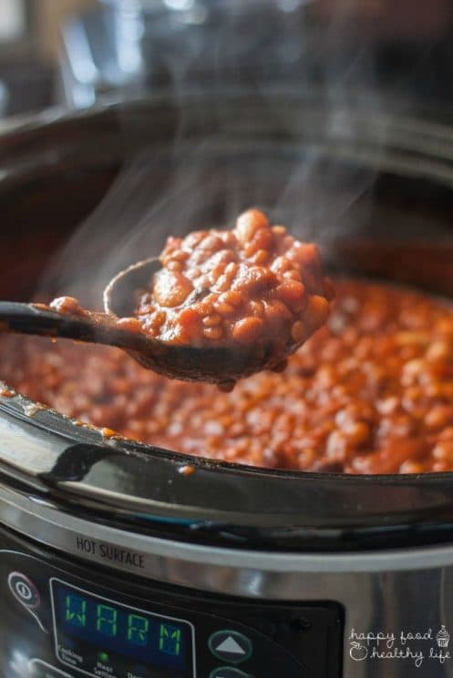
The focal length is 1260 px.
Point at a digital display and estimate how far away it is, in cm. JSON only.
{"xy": [118, 632], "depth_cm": 43.4}
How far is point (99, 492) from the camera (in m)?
0.397
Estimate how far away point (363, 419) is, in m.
0.597
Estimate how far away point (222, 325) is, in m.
0.460
